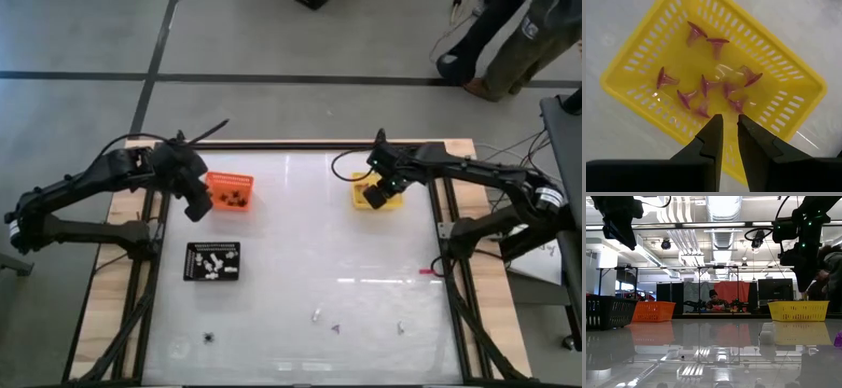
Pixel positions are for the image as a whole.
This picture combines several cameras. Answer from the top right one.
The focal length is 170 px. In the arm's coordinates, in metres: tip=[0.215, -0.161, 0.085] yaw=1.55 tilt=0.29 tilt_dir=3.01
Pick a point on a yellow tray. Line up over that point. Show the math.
Yellow tray: pixel (798, 80)
Where the gripper would land: (723, 105)
Error right in the picture ≈ 0.068 m
Error up in the picture ≈ 0.028 m
Picture right, in the arm's axes = (cos(yaw), sin(yaw)) = (cos(1.55), sin(1.55)) = (0.021, 1.000)
Picture up, in the arm's axes = (-sin(yaw), cos(yaw)) = (-1.000, 0.021)
Move = error right × picture right + error up × picture up = 0.068 × (0.021, 1.000) + 0.028 × (-1.000, 0.021) = (-0.027, 0.069) m
New position = tip + move = (0.215, -0.161) + (-0.027, 0.069) = (0.188, -0.092) m
Distance to move = √((-0.027)² + 0.069²) = 0.074 m
Lined up already (within 0.02 m)? 0.074 ≥ 0.02, so no
